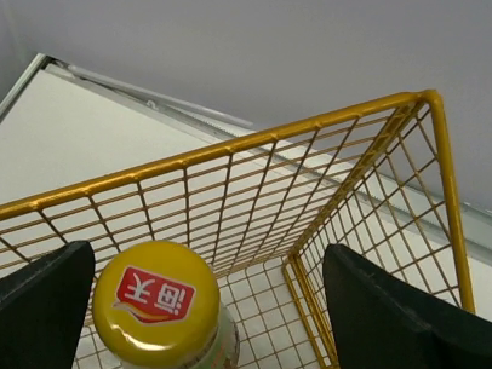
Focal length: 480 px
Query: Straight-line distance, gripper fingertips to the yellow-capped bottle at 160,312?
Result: Something like 33 millimeters.
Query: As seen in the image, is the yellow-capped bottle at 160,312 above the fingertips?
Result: No.
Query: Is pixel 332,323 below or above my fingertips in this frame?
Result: Pixel 332,323 appears below the fingertips in the frame.
